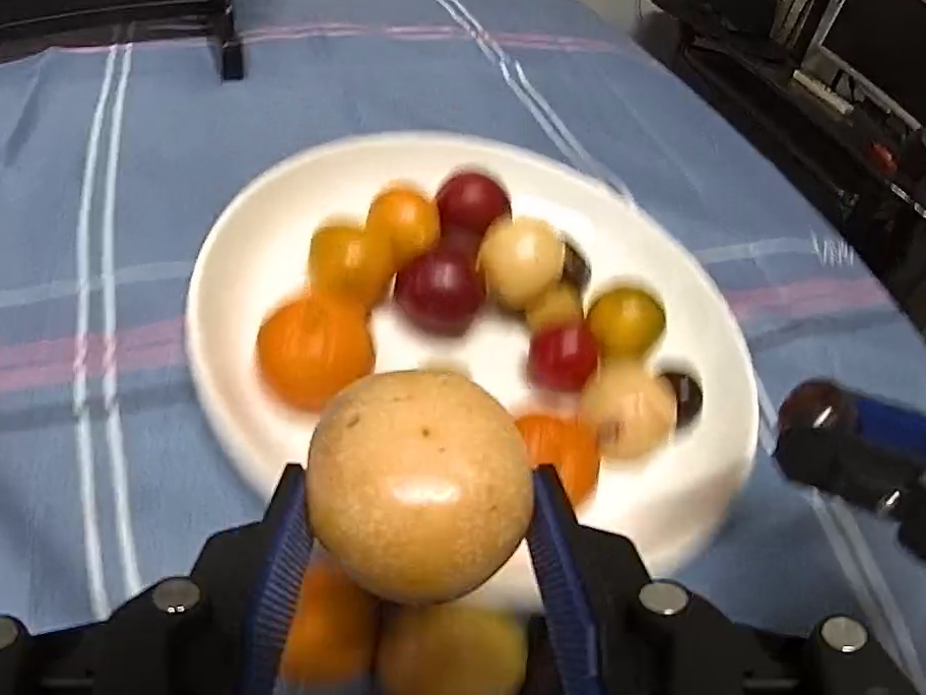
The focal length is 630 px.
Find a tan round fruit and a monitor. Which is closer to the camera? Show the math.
Tan round fruit: pixel (419, 464), depth ≈ 10.4 cm
Monitor: pixel (900, 43), depth ≈ 100.2 cm
Comparison: 10.4 < 100.2
Closer: tan round fruit
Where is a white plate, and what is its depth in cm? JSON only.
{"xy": [668, 501], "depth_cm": 23.3}
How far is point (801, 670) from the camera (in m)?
0.063
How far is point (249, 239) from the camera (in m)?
0.272
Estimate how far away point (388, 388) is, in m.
0.115
